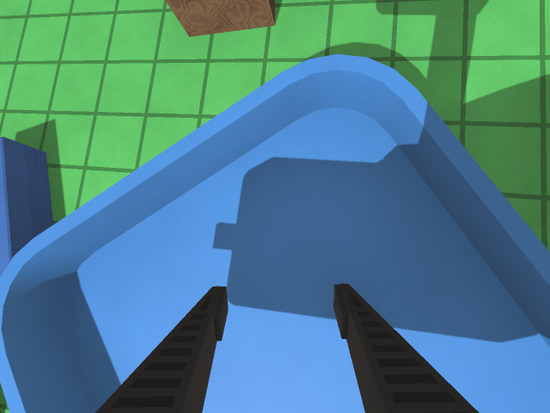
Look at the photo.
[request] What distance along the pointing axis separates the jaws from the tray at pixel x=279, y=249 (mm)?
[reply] Roughly 18 millimeters.
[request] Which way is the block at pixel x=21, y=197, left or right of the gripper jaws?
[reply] My answer: left.
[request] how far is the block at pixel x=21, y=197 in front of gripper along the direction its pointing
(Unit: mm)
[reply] It's 37 millimeters.
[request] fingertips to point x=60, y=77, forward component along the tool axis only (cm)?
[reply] Something like 9 centimeters.
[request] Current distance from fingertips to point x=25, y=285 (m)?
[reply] Around 0.11 meters, I'd say.
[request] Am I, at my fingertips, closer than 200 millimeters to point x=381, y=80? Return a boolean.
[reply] true
